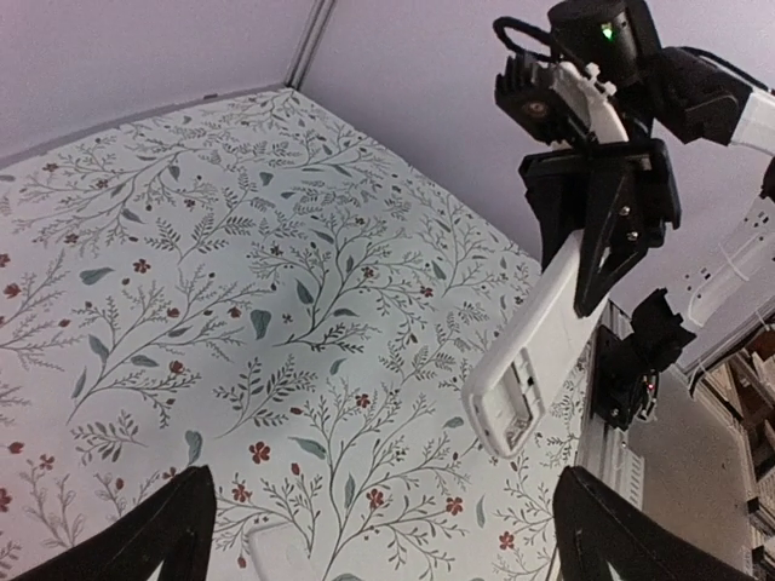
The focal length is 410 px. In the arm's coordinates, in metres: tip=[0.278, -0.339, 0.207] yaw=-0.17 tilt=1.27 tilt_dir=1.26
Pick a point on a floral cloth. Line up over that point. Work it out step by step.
Floral cloth: at (244, 293)
Going straight down, the gripper lands at: (255, 565)
Gap right in the picture ≈ -0.054 m
Gap up in the picture ≈ 0.231 m
Picture right, in the arm's axes = (cos(yaw), sin(yaw)) = (cos(-0.17), sin(-0.17)) = (0.986, -0.169)
Picture up, in the arm's axes = (-sin(yaw), cos(yaw)) = (0.169, 0.986)
Move = gap right × picture right + gap up × picture up = -0.054 × (0.986, -0.169) + 0.231 × (0.169, 0.986) = (-0.014, 0.237) m
New position = tip + move = (0.278, -0.339) + (-0.014, 0.237) = (0.264, -0.102) m
Distance to move = √((-0.014)² + 0.237²) = 0.237 m
Already lined up (within 0.02 m)? 0.237 ≥ 0.02, so no
